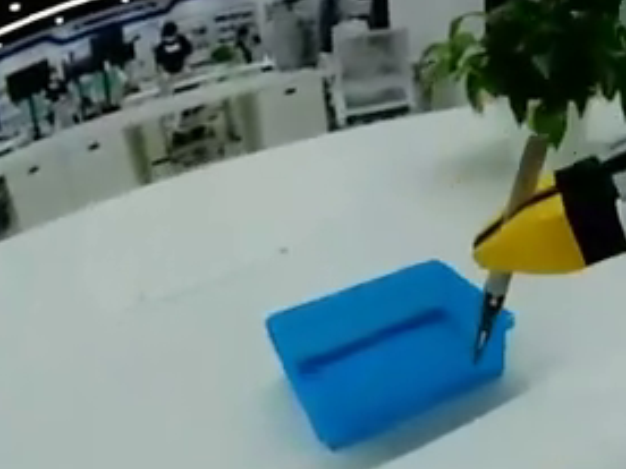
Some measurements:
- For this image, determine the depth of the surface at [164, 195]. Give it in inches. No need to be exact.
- 38in
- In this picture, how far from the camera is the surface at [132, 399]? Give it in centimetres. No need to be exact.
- 41cm
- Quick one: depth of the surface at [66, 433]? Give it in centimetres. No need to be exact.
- 38cm
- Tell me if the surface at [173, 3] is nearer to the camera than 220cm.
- no
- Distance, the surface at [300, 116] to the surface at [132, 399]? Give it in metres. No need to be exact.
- 2.50m
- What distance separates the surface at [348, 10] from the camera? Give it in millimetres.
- 5070mm
